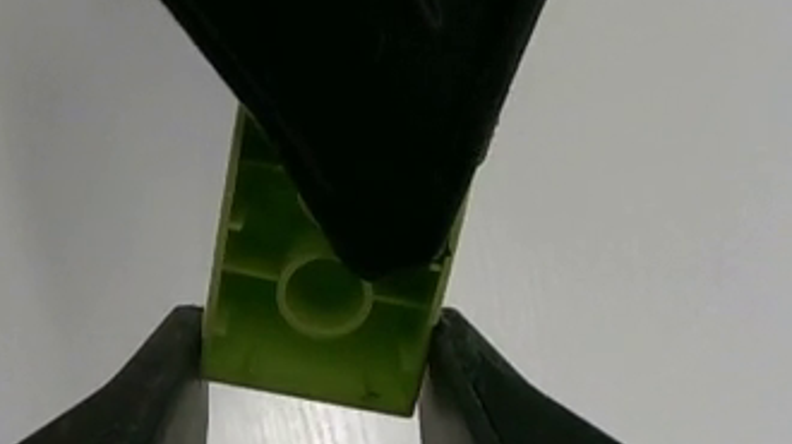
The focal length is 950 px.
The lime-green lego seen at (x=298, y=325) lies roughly 2.3 cm from the fingertips.
